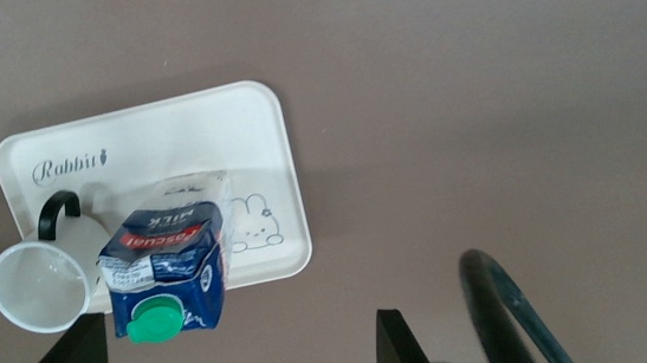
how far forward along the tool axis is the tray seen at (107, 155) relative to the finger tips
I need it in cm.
Approx. 32.1cm
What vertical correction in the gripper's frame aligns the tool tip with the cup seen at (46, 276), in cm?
11.3cm down
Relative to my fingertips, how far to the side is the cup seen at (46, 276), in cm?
22.9cm to the left
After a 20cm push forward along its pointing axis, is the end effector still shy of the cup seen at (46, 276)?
Yep
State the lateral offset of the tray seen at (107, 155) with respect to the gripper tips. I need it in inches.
6.2in to the left
